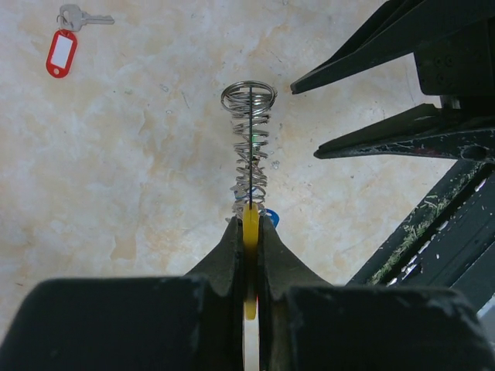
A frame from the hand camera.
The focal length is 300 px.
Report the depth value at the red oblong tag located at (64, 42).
30.4 cm
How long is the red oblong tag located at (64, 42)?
4.8 cm
